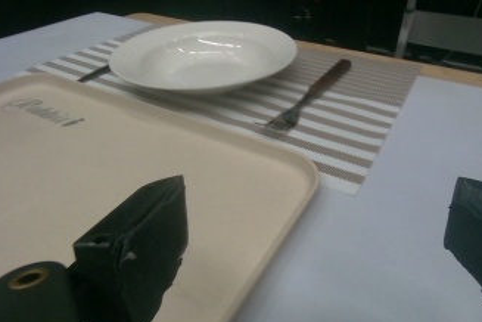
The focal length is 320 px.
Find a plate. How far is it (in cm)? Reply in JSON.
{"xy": [207, 56], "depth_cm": 42.5}
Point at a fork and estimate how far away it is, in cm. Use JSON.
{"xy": [285, 121], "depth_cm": 31.4}
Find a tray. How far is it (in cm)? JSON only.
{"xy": [72, 144], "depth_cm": 28.6}
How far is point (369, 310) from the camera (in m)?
0.175
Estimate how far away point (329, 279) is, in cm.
18.9
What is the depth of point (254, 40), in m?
0.423
